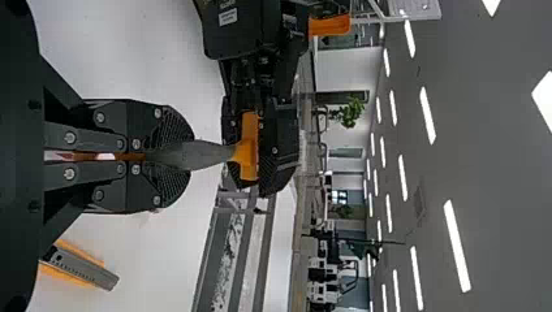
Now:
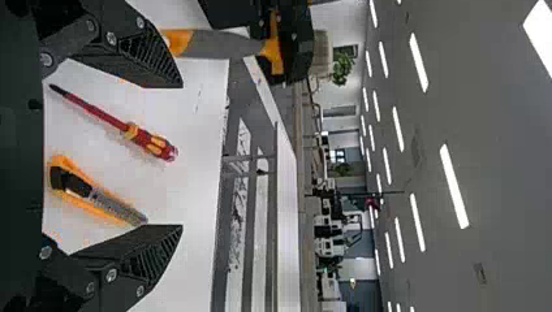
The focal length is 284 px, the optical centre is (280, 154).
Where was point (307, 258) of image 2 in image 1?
[297, 302]
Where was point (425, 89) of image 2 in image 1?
[432, 141]
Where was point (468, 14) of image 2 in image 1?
[477, 77]
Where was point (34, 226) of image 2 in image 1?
on the gripper
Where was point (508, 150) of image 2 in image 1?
[515, 215]
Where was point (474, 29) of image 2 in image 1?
[483, 91]
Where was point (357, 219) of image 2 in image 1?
[353, 265]
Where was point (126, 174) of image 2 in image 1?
[104, 227]
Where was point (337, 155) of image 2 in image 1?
[340, 196]
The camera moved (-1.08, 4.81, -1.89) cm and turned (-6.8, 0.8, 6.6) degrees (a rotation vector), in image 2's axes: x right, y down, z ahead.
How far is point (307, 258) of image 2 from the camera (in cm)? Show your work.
In image 1: (297, 302)
Lens distortion: small
Without the rotation = (297, 302) rotated by (6.8, -0.8, -6.6) degrees = (306, 259)
Parallax in x = 306 - 307 = -1 px, too small to triangulate
Depth by eye ~ 715.6 cm
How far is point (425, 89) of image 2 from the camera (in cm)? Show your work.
In image 1: (432, 141)
Lens distortion: small
Without the rotation = (432, 141) rotated by (6.8, -0.8, -6.6) degrees = (425, 90)
Parallax in y = 90 - 89 = 1 px, too small to triangulate
Depth by eye ~ 509.5 cm
